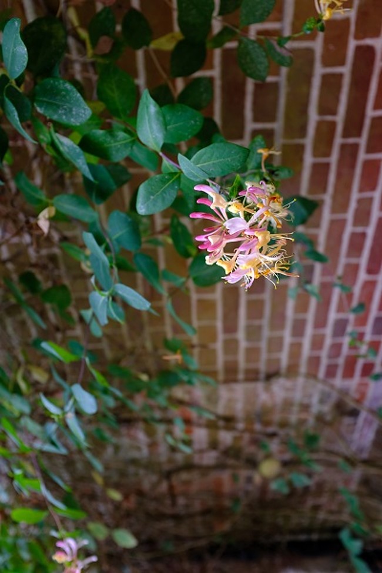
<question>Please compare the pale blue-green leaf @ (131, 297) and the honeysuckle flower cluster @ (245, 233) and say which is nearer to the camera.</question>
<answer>honeysuckle flower cluster</answer>
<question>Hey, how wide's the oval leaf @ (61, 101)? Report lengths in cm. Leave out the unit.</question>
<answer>3.2</answer>
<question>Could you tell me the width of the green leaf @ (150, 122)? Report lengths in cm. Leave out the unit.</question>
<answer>2.2</answer>
